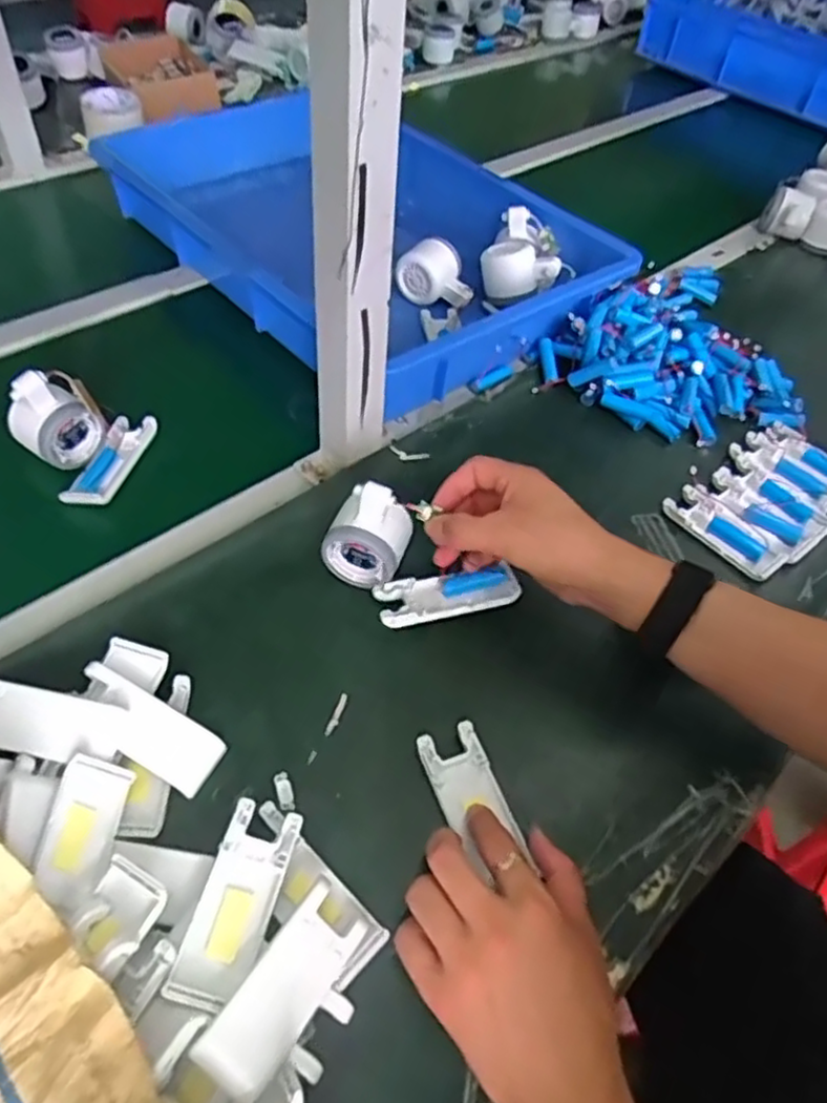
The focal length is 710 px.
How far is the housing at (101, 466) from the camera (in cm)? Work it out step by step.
Opposite edges: (147, 416), (80, 505)
True size: about 9.6 cm
Size in pixels = sqrt((147 - 80)^2 + (505 - 416)^2) = 111 px
Depth = focal length * true size / size in pixels = 710 * 9.6 / 111 = 61.4 cm
